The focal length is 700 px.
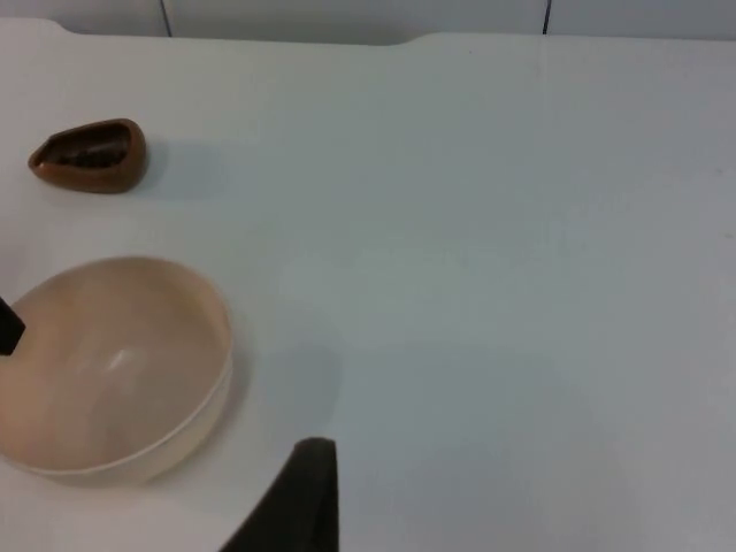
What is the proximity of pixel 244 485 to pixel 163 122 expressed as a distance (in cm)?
37.4

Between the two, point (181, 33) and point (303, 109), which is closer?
point (303, 109)

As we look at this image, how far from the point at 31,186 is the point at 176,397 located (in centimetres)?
26.4

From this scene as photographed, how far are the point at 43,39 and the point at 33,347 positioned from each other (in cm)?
46.1

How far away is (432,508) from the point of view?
39.9 cm

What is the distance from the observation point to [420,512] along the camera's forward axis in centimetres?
39.8

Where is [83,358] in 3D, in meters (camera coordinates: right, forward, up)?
(-0.180, 0.450, -0.040)

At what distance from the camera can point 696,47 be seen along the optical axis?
0.697 meters

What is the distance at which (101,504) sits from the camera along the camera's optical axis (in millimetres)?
408

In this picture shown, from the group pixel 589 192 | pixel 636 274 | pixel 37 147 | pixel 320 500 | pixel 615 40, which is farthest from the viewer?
pixel 615 40

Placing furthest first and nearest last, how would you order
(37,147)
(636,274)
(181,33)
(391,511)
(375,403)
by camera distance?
(181,33) > (37,147) > (636,274) > (375,403) > (391,511)

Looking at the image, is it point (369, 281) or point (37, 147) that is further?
point (37, 147)

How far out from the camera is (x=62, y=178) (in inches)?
22.58

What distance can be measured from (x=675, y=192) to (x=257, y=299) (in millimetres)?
340

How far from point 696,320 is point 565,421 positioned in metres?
0.127

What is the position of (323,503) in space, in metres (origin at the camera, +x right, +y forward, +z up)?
(-0.006, 0.095, -0.028)

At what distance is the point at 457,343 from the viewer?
47.2 cm

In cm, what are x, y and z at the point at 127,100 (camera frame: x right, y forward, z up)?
(-22.6, 66.6, 18.4)

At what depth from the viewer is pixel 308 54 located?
0.711 meters

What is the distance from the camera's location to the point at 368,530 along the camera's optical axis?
0.392m

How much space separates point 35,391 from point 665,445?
0.374 m

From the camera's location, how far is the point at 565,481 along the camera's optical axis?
1.335ft

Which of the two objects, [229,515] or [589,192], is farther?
[589,192]
